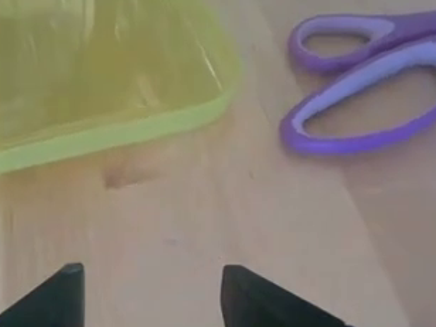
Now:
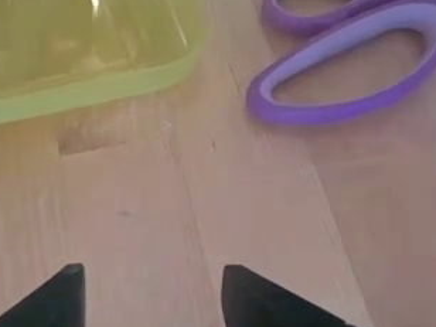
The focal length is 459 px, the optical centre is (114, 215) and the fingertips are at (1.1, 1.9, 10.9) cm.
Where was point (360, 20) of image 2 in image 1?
[382, 58]
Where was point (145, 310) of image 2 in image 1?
out of view
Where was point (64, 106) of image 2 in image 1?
[108, 145]
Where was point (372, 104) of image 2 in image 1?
[399, 134]
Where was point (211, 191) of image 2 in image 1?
[251, 218]
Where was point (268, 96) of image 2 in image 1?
[300, 130]
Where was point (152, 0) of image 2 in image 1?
[184, 47]
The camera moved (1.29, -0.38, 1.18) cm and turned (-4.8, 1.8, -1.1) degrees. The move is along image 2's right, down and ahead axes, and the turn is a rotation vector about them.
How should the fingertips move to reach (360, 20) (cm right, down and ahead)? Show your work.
Same point in image 1: (382, 58)
Lens distortion: small
With the camera's turn undone = (382, 58) rotated by (4.8, -1.8, 1.1) degrees = (375, 22)
Disparity in x = 375 - 360 = 15 px
Pixels from centre = 375 - 114 = 261 px
Depth = (focal length × move right - pixels from centre × move ahead) / disparity = (459 × 1.29 - 261 × 1.18) / 15 = (592.11 - 307.98) / 15 = 284.13 / 15 = 18.9 cm
Right of the camera ≈ 10.3 cm
Down from the camera ≈ -8.1 cm
From the fingertips = (right, down, depth) - fingertips = (10.3, -8.1, 18.9) - (1.1, 1.9, 10.9) = (9.2, -10.0, 8.0) cm
Is that point where the fingertips would close? no
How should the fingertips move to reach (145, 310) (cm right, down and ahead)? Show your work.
Same point in image 1: out of view, so can't triangulate
Depth ≈ 15.8 cm
Right of the camera = (x - centre x) × depth / focal length = (145 - 114) × 15.8 / 459 = 1.1 cm
Down from the camera = (y - centre y) × depth / focal length = (310 - 215) × 15.8 / 459 = 3.3 cm
From the fingertips = (right, down, depth) - fingertips = (1.1, 3.3, 15.8) - (1.1, 1.9, 10.9) = (0.0, 1.4, 4.9) cm
Is that point where the fingertips would close? no
